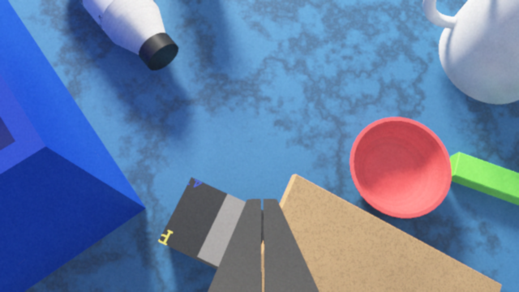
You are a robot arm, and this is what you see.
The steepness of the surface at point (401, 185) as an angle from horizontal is 0°.
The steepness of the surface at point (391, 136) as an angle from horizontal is 48°.
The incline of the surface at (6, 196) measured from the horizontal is 90°.
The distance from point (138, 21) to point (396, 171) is 0.240 m.
